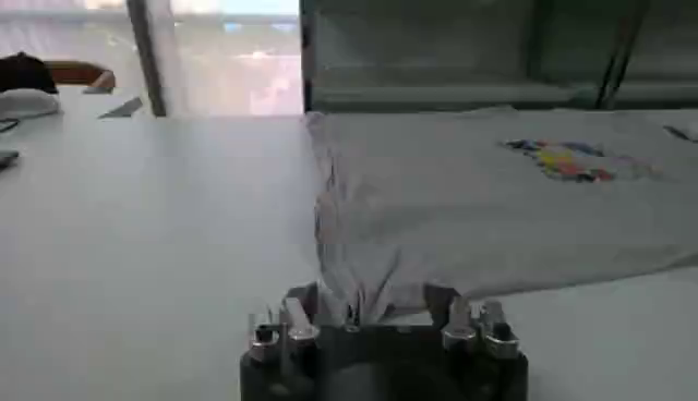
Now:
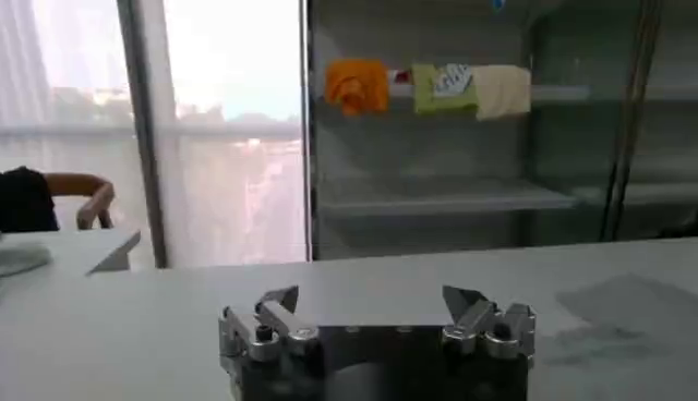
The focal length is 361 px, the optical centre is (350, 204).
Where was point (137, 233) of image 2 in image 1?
[138, 98]
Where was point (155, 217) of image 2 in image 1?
[157, 110]
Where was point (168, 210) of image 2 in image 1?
[170, 103]
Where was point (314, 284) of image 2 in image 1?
[296, 127]
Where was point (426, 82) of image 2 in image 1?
out of view
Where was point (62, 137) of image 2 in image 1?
[54, 22]
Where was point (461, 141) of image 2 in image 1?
[464, 32]
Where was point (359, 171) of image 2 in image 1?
[357, 63]
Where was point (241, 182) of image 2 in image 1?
[240, 75]
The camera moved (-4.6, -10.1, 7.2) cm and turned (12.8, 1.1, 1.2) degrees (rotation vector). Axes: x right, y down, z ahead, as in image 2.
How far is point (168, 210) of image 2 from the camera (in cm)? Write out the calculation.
In image 1: (170, 103)
Lens distortion: small
With the camera's turn undone = (170, 103) rotated by (-12.8, -1.1, -1.2) degrees = (167, 189)
Disparity in y = 189 - 210 = -21 px
Pixels from centre = 189 - 204 = -15 px
Depth = (focal length * move down - pixels from centre * move ahead) / disparity = (361 * (-10.1) - (-15) * 7.2) / (-21) = (-3646.1 - (-108)) / (-21) = -3538.1 / (-21) = 168.5 cm
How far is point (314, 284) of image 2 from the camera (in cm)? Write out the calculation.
In image 1: (296, 127)
Lens distortion: small
With the camera's turn undone = (296, 127) rotated by (-12.8, -1.1, -1.2) degrees = (289, 210)
Disparity in y = 210 - 284 = -74 px
Pixels from centre = 210 - 204 = 6 px
Depth = (focal length * move down - pixels from centre * move ahead) / disparity = (361 * (-10.1) - 6 * 7.2) / (-74) = (-3646.1 - 43.2) / (-74) = -3689.3 / (-74) = 49.9 cm
